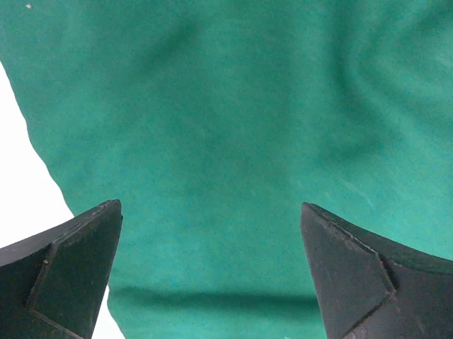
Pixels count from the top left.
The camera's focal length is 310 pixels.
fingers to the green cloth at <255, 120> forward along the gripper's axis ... 5 centimeters
